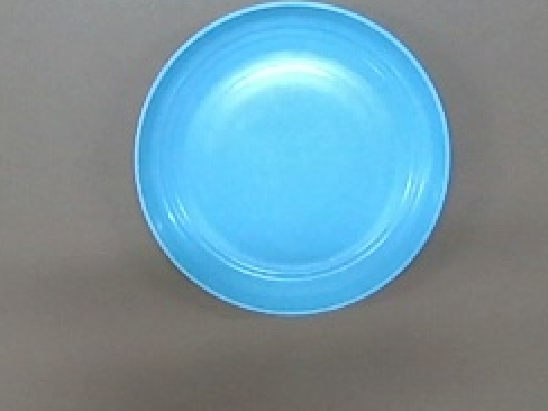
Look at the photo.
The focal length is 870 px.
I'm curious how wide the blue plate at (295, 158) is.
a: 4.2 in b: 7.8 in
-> b
